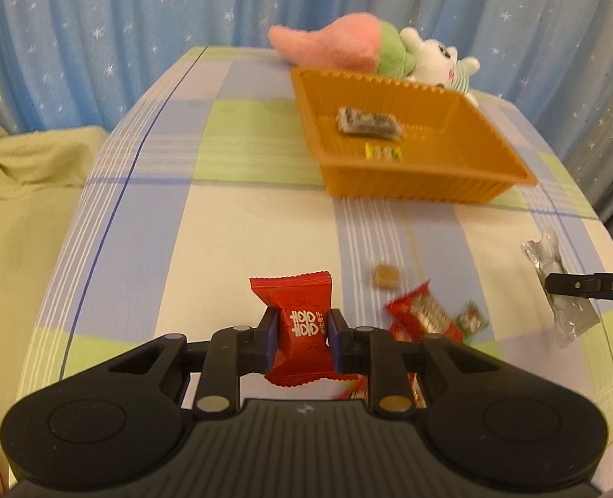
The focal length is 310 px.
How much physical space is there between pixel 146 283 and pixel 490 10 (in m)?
0.863

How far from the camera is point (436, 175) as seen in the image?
278 mm

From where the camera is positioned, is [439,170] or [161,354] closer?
[161,354]

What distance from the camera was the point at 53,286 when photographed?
0.705ft

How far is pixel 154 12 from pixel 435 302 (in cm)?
78.9

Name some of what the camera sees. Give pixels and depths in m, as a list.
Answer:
- brown candy [386, 276]: 0.260 m
- orange basket [396, 184]: 0.293 m
- checked tablecloth [229, 234]: 0.277 m
- packet [547, 251]: 0.227 m
- red candy [302, 309]: 0.144 m
- dark wrapped snack [369, 123]: 0.370 m

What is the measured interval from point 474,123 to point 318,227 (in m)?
0.290

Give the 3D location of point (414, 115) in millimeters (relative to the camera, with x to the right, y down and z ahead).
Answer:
(161, -199, 415)

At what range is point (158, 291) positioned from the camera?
234 mm

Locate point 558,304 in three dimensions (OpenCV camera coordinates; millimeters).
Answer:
(223, 51, 206)

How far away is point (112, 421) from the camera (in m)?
0.048

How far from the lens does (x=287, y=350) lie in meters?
0.136

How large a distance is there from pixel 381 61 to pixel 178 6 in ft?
1.607

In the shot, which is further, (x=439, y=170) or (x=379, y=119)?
(x=379, y=119)

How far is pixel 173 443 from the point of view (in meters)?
0.046

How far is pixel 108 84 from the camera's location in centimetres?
61.5

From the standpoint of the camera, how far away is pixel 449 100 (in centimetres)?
40.0

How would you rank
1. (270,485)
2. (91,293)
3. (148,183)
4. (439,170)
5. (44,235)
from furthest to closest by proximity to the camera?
(44,235)
(148,183)
(439,170)
(91,293)
(270,485)
